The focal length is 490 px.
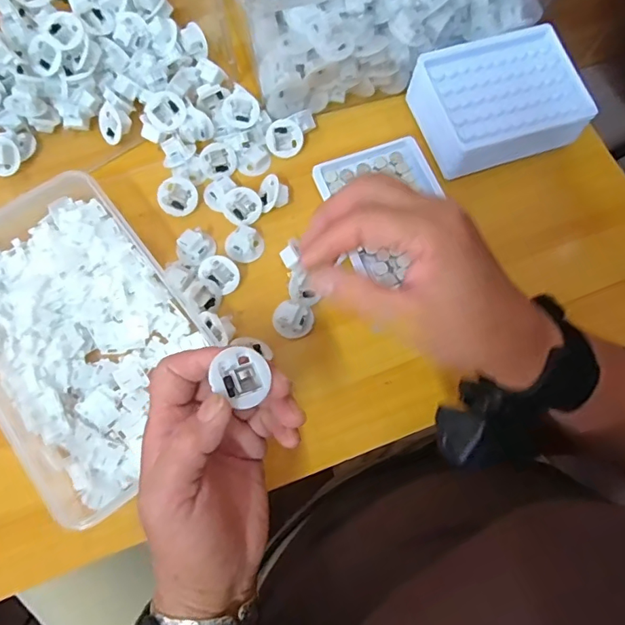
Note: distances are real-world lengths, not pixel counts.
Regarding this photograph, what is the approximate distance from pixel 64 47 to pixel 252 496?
402 millimetres

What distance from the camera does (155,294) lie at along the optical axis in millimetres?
380

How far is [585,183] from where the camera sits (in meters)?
0.461

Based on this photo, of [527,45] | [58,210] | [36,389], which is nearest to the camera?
[36,389]

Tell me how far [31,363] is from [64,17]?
29.5 cm

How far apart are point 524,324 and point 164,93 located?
35.2 cm

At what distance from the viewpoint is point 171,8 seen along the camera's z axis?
1.451 feet

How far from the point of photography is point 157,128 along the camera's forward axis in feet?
1.379

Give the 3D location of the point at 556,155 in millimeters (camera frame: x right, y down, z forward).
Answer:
(234, -151, 472)

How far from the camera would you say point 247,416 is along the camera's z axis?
0.291m

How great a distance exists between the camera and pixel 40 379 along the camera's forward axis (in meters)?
0.350

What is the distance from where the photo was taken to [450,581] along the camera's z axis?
223 millimetres

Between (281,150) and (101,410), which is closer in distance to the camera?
(101,410)

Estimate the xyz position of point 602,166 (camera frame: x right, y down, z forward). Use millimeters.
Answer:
(268, -135, 455)

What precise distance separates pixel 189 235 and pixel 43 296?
0.121 meters

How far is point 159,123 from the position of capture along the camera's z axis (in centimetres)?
42.0

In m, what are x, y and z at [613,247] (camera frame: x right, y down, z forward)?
(0.279, -0.061, 0.458)

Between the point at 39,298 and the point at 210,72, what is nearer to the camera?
the point at 39,298

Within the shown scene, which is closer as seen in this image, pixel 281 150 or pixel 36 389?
pixel 36 389

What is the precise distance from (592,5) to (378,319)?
3.928ft

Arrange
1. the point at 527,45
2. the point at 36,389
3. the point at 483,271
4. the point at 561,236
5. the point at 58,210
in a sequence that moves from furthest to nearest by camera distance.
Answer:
the point at 561,236
the point at 527,45
the point at 58,210
the point at 36,389
the point at 483,271

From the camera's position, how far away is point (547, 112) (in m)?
0.422

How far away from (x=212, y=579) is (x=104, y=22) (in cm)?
45.2
